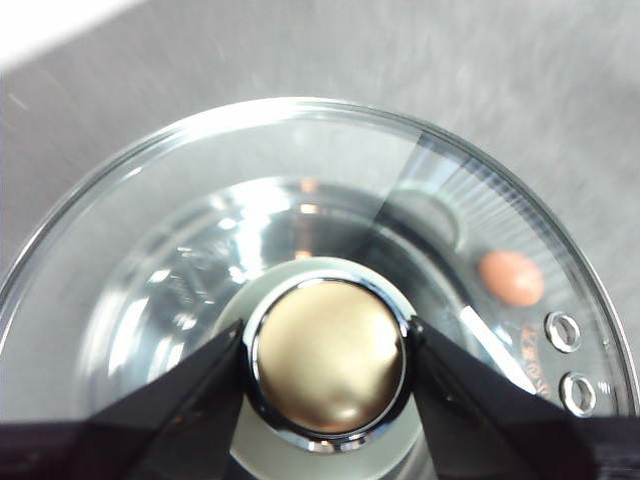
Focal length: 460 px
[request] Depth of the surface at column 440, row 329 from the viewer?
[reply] about 9.6in
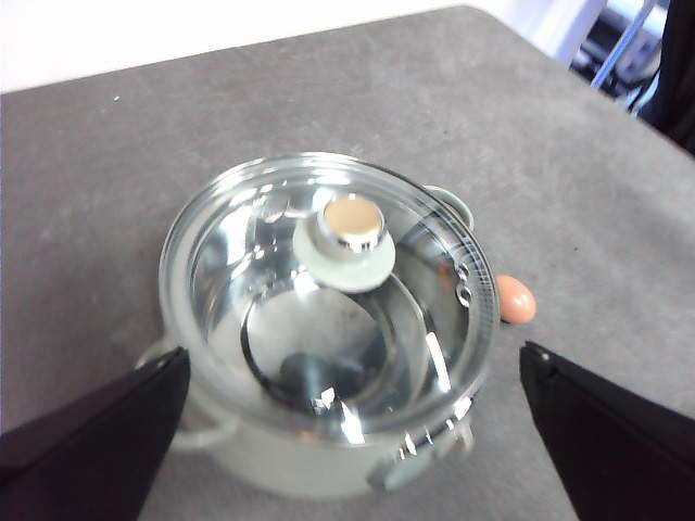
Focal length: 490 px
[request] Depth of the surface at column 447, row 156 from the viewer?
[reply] about 26.9in
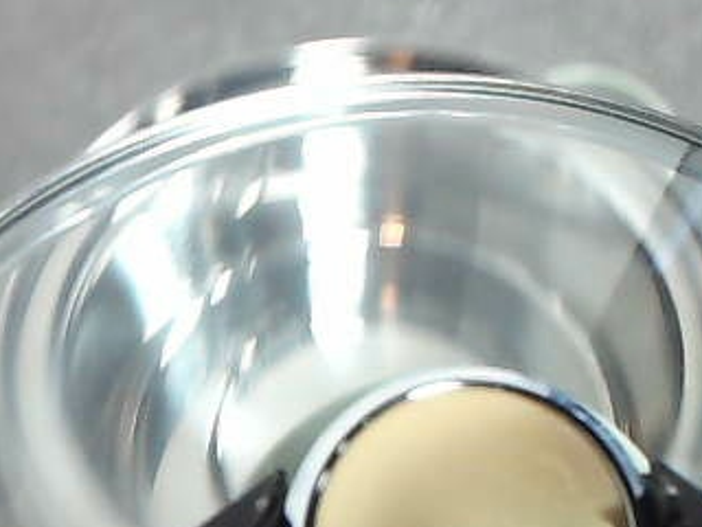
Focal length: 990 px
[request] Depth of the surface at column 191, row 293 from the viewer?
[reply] about 8.3in
